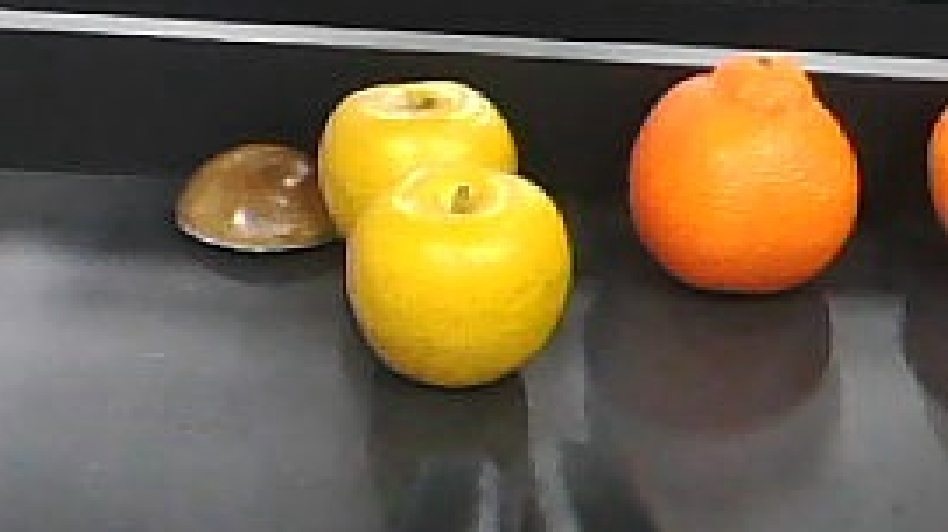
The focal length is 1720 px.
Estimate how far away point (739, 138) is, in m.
0.693
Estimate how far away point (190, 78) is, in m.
0.779
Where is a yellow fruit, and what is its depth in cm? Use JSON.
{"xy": [460, 260], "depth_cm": 62.0}
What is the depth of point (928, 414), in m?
0.650
